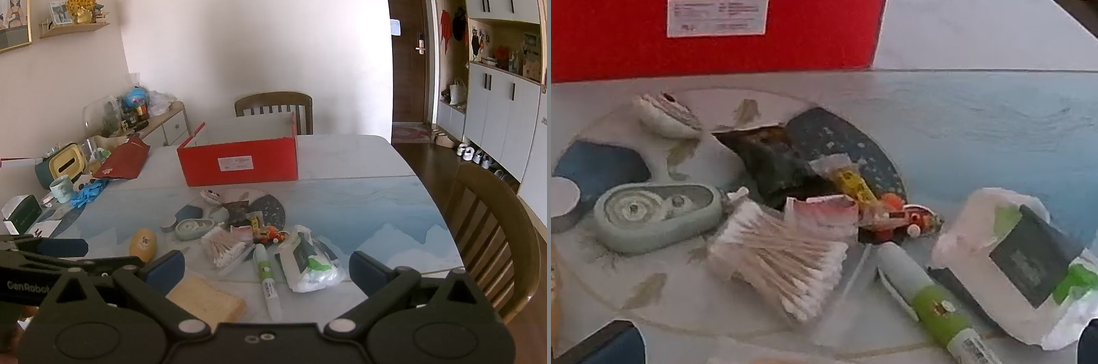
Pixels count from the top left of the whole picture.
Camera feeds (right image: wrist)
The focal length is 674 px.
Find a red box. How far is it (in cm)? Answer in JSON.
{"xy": [713, 17], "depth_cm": 51.4}
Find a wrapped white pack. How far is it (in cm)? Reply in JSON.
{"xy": [1029, 273], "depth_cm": 37.3}
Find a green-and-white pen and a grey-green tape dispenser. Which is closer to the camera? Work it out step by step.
Green-and-white pen: at (949, 332), depth ≈ 35.5 cm
Grey-green tape dispenser: at (659, 216), depth ≈ 39.7 cm
Compare the depths: 35.5 < 39.7
Answer: green-and-white pen
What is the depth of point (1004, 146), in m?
0.531
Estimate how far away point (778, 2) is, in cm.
52.3
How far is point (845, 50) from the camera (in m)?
0.571
